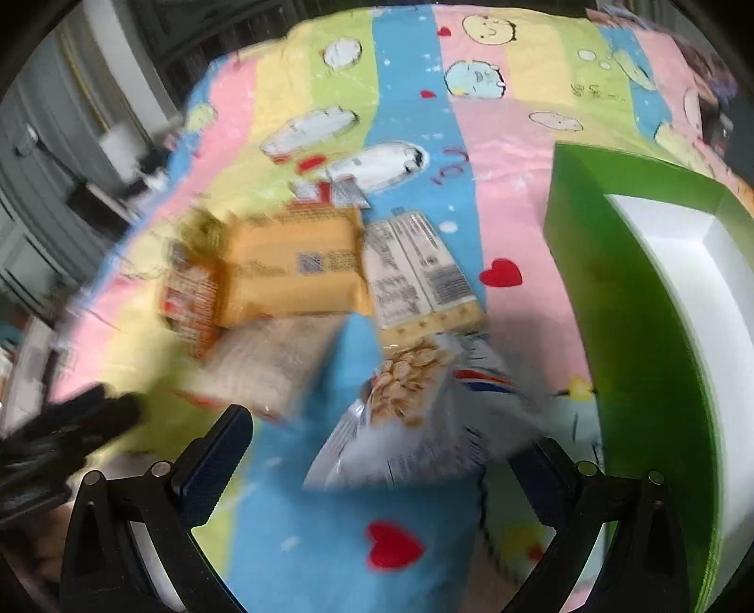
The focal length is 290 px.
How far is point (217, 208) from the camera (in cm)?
30.6
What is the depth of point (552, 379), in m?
0.123
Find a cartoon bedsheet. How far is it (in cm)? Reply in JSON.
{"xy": [446, 109], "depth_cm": 33.3}
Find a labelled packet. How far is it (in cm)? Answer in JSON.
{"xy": [422, 294], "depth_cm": 14.9}
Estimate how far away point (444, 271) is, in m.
0.154
